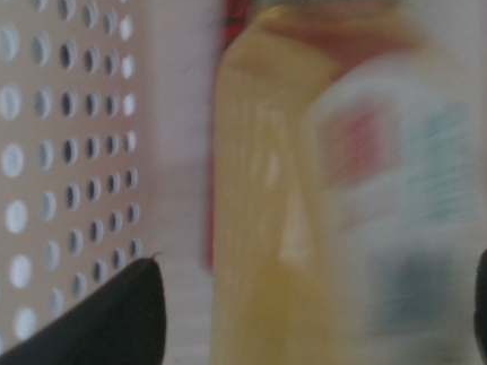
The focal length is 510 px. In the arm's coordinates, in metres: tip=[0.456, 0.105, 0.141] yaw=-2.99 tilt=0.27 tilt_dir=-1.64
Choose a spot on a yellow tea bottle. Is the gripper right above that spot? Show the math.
Yellow tea bottle: pixel (313, 173)
Spot straight below the gripper: (312, 267)
Error right in the picture ≈ 0.002 m
Error up in the picture ≈ 0.025 m
Picture right, in the arm's axes = (cos(yaw), sin(yaw)) = (cos(-2.99), sin(-2.99)) = (-0.989, -0.151)
Picture up, in the arm's axes = (-sin(yaw), cos(yaw)) = (0.151, -0.989)
Move = error right * picture right + error up * picture up = 0.002 * (-0.989, -0.151) + 0.025 * (0.151, -0.989) = (0.002, -0.025) m
New position = tip + move = (0.456, 0.105) + (0.002, -0.025) = (0.458, 0.080) m
Length of the move = sqrt(0.002^2 + (-0.025)^2) = 0.025 m
Lined up (within 0.02 m)? 0.025 >= 0.02, so no
